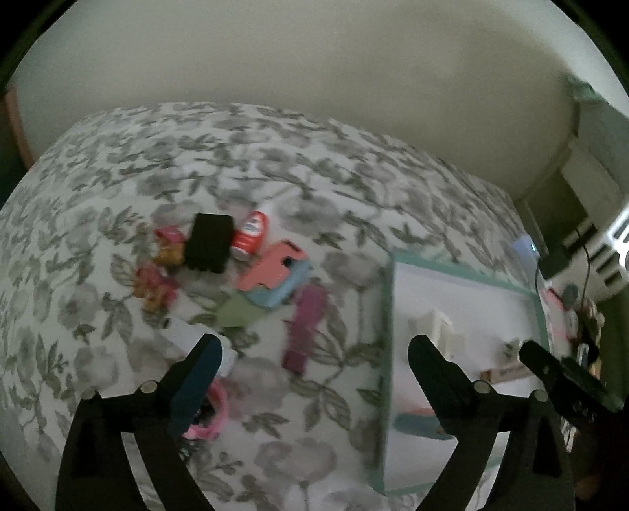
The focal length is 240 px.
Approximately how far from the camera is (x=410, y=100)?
381 millimetres

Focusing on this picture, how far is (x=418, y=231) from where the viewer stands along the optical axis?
0.977 ft

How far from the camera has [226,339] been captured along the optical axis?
0.615ft

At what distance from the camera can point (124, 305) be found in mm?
184

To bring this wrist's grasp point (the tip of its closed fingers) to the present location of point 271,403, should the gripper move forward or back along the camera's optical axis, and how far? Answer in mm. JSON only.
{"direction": "forward", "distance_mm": 44}

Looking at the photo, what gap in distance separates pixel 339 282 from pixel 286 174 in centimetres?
16.4

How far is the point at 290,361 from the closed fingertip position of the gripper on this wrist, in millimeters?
72

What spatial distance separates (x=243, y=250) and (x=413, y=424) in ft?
0.697

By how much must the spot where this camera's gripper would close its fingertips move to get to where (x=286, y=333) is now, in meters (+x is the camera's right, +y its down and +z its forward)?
(-0.023, 0.021, 0.076)

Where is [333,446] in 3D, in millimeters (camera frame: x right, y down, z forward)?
(17, 147, 163)

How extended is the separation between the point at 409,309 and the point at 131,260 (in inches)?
11.93

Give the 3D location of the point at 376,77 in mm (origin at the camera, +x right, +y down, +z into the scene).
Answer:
(124, -383, 355)

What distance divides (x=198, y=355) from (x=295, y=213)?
0.703 feet

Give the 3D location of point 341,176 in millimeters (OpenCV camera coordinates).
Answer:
(40, -131, 321)

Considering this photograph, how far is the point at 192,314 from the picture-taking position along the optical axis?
0.197 meters

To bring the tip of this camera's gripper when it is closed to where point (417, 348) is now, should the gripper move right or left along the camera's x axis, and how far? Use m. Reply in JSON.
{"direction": "right", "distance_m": 0.048}

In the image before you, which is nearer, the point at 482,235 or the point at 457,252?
the point at 457,252

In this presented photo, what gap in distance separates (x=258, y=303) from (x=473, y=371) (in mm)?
244

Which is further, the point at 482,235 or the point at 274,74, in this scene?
the point at 274,74

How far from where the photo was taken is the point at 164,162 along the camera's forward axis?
0.941 feet

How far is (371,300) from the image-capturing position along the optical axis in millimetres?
237

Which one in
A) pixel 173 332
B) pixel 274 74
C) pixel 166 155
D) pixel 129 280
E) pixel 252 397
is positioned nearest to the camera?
pixel 173 332

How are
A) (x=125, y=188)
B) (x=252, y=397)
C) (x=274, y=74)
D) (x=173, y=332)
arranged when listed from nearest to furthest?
(x=173, y=332)
(x=252, y=397)
(x=125, y=188)
(x=274, y=74)

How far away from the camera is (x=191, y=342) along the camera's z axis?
0.473 feet

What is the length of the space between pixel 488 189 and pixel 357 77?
380 millimetres

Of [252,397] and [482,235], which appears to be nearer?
[252,397]

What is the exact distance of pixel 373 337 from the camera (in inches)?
8.61
